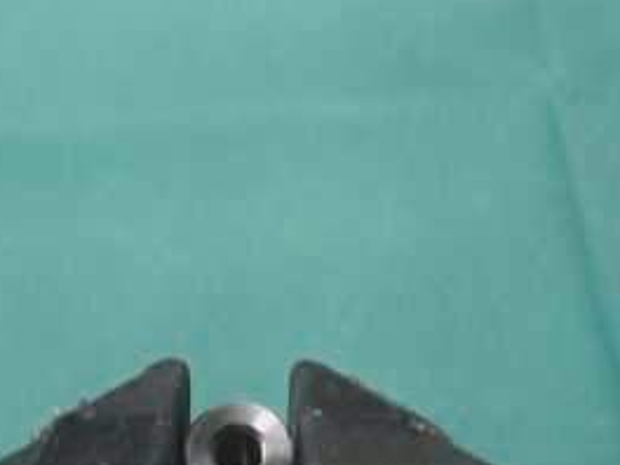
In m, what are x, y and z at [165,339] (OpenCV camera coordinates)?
(-0.030, 0.022, 0.311)

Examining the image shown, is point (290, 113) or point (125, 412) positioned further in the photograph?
point (290, 113)

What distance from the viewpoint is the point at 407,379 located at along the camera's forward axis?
0.31 meters

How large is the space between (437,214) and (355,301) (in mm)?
29

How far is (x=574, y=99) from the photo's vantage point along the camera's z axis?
354mm

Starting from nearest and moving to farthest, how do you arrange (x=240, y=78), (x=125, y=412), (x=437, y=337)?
1. (x=125, y=412)
2. (x=437, y=337)
3. (x=240, y=78)

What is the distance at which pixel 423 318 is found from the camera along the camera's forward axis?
0.32 metres

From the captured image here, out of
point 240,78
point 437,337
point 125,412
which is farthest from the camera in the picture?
point 240,78

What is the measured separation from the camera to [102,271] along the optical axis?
0.32 meters

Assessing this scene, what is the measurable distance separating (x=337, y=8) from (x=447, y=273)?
0.260ft

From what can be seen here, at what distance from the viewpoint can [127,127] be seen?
34.4cm

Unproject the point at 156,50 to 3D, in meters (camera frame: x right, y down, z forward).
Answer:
(-0.036, -0.042, 0.358)

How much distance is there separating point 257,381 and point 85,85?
8.7 centimetres

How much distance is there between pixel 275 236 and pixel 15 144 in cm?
6.3

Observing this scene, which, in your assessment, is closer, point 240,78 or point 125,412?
point 125,412

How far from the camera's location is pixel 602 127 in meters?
0.35

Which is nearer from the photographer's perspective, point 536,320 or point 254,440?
point 254,440

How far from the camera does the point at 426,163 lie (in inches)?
13.46

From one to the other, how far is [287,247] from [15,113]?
0.233 feet

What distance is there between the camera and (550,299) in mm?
321

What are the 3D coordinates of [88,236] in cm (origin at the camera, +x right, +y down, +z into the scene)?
(-4.7, 0.1, 32.6)

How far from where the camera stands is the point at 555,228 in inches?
13.08

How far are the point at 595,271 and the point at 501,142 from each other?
0.127 ft
